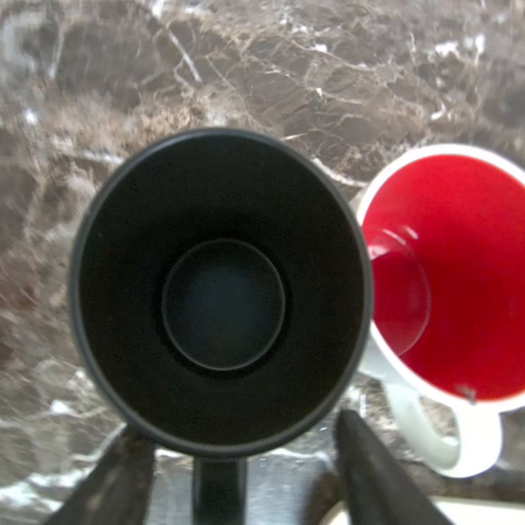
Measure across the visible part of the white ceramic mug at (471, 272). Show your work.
Physical size ~ 11.3 cm
Edges: (468, 146), (477, 473)
Size in pixels = sqrt((477 - 468)**2 + (473 - 146)**2) = 327 px
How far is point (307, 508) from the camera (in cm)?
15.3
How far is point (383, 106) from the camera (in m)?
0.205
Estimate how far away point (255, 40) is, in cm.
20.6
